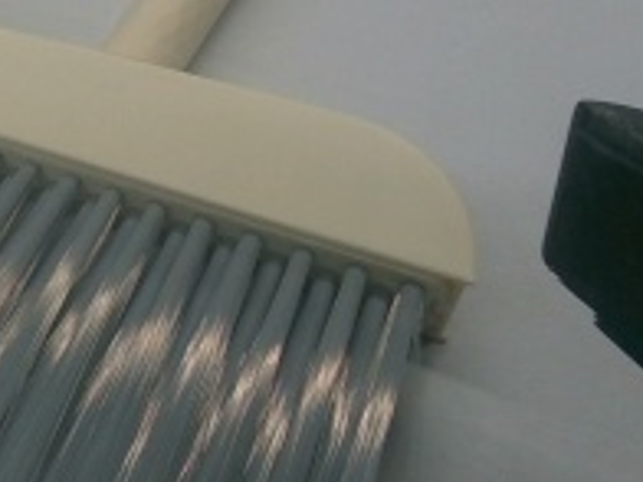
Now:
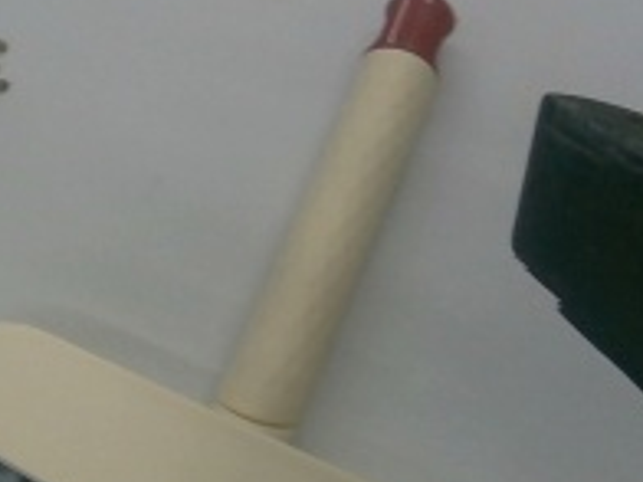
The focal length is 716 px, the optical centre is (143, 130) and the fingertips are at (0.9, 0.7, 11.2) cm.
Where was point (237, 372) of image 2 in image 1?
[126, 34]
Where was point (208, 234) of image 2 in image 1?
out of view
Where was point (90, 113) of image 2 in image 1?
out of view
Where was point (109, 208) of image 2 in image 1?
out of view
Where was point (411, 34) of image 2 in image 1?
out of view
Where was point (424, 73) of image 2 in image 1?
out of view
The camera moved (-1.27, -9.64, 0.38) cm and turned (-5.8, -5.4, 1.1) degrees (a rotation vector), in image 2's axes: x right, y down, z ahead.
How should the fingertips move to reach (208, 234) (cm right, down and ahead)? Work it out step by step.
Same point in image 1: out of view, so can't triangulate
Estimated depth ≈ 21.0 cm
Right of the camera = (x − centre x) × depth ÷ focal length = (208 − 143) × 21.0 ÷ 716 = 1.9 cm
Down from the camera = (y − centre y) × depth ÷ focal length = (234 − 130) × 21.0 ÷ 716 = 3.1 cm
From the fingertips = (right, down, depth) − fingertips = (1.9, 3.1, 21.0) − (0.9, 0.7, 11.2) = (1.0, 2.4, 9.8) cm
Between the fingers? no
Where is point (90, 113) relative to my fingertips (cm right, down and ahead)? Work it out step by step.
Same point in image 1: out of view, so can't triangulate
Estimated depth ≈ 24.5 cm
Right of the camera = (x − centre x) × depth ÷ focal length = (90 − 143) × 24.5 ÷ 716 = -1.8 cm
Down from the camera = (y − centre y) × depth ÷ focal length = (113 − 130) × 24.5 ÷ 716 = -0.6 cm
From the fingertips = (right, down, depth) − fingertips = (-1.8, -0.6, 24.5) − (0.9, 0.7, 11.2) = (-2.7, -1.3, 13.3) cm
Between the fingers? no
